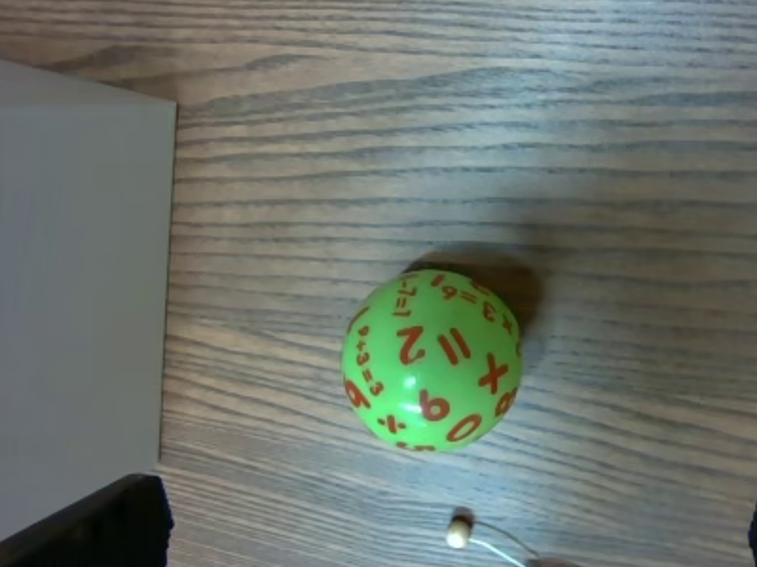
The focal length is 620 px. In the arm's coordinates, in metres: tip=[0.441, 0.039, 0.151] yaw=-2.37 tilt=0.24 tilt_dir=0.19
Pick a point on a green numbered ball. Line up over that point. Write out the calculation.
Green numbered ball: at (433, 329)
Spot straight below the gripper: (533, 259)
Error right in the image ≈ -0.027 m
Error up in the image ≈ -0.010 m
Image right, in the arm's axes = (cos(yaw), sin(yaw)) = (cos(-2.37), sin(-2.37)) = (-0.717, -0.697)
Image up, in the arm's axes = (-sin(yaw), cos(yaw)) = (0.697, -0.717)
Move = error right × image right + error up × image up = -0.027 × (-0.717, -0.697) + (-0.010) × (0.697, -0.717) = (0.012, 0.026) m
New position = tip + move = (0.441, 0.039) + (0.012, 0.026) = (0.453, 0.065) m
Distance to move = √(0.012² + 0.026²) = 0.029 m
Lined up before moving (within 0.02 m)? 0.029 ≥ 0.02, so no
